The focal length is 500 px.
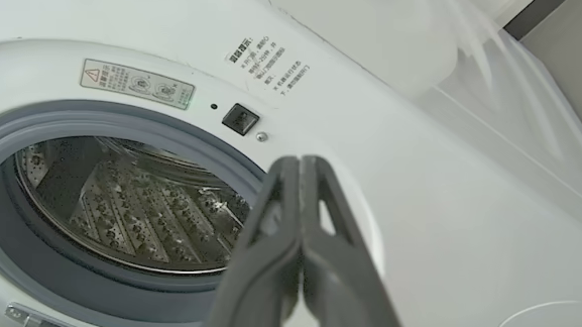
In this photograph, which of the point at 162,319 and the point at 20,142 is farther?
the point at 162,319

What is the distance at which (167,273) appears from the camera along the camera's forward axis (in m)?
0.68

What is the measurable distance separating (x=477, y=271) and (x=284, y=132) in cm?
22.6

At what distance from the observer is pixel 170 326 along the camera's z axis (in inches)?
23.60

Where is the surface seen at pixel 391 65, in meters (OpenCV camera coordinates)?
(0.074, -0.073, 0.364)

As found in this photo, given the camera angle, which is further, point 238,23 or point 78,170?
point 78,170

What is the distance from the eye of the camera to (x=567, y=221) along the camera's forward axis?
41.1 cm

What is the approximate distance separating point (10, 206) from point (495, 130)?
0.50 metres

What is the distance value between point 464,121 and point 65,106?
1.025ft

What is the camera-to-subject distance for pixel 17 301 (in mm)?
585

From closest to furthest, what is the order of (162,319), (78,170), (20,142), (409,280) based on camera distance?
(20,142) < (409,280) < (162,319) < (78,170)

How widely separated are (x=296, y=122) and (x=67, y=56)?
6.75 inches

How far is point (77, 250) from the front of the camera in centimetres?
62.9

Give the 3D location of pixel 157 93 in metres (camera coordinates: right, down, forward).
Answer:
(-0.100, -0.053, 0.372)

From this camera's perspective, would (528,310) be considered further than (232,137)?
Yes

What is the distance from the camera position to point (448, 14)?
0.61 metres

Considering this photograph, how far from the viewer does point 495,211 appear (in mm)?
405

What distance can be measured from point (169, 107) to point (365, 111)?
5.87 inches

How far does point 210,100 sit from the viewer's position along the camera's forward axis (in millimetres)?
374

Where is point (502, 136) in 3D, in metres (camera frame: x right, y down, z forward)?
(0.181, -0.023, 0.425)

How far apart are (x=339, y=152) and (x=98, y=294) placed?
394 mm

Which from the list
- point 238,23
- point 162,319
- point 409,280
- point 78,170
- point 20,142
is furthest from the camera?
point 78,170

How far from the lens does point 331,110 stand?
1.139ft
